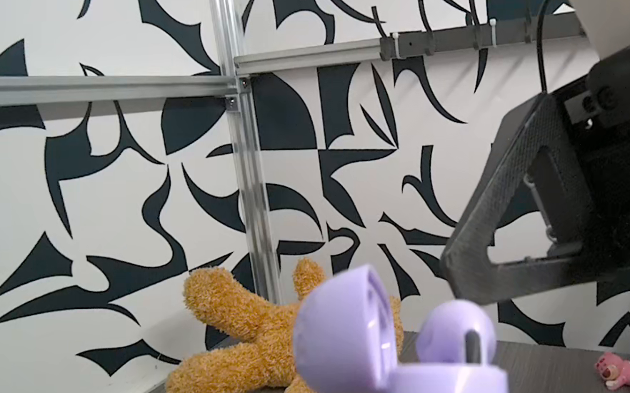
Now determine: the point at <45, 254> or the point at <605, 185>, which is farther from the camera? That's the point at <45, 254>.
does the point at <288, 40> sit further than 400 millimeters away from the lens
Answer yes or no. yes
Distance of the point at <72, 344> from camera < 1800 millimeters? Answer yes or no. yes
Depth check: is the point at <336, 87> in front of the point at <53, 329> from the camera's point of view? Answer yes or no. no
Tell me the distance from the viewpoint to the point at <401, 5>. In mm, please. Roughly 768 millimeters.
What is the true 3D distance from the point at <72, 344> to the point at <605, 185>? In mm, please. About 745 millimeters apart.
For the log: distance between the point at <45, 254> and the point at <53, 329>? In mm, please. roughly 92 millimeters
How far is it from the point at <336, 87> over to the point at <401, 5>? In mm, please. My estimate is 177 millimeters.
